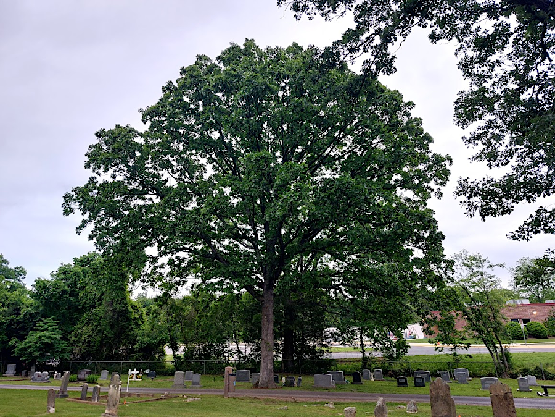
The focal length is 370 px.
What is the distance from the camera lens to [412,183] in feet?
56.6

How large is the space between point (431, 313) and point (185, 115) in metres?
15.9

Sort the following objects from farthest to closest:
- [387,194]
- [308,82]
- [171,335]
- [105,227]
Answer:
[171,335] → [105,227] → [387,194] → [308,82]

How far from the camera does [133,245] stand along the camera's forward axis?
17703 mm

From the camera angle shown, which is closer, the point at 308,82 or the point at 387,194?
the point at 308,82

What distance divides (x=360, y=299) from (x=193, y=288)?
1046 cm

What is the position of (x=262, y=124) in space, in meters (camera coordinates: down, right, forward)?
(-4.18, -0.75, 18.20)

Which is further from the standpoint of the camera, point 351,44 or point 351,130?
point 351,130

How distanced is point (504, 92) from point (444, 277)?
9.56 m

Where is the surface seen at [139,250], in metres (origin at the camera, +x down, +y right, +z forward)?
(2.02, -6.63, 17.58)

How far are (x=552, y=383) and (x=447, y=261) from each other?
1313 cm

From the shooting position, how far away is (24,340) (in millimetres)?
30594

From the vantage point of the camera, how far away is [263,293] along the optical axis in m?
19.8

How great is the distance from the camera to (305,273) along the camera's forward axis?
17.8 m

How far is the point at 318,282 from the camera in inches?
761

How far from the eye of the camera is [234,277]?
1812cm

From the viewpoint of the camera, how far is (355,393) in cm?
1734

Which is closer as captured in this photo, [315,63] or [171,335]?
[315,63]

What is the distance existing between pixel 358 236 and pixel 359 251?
167 cm

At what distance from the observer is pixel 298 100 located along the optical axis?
1656cm

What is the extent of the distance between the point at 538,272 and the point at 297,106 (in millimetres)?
11259

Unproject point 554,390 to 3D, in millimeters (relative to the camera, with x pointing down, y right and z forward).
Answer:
(9172, 13944, 18422)

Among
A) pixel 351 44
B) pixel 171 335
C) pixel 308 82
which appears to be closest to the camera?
pixel 351 44
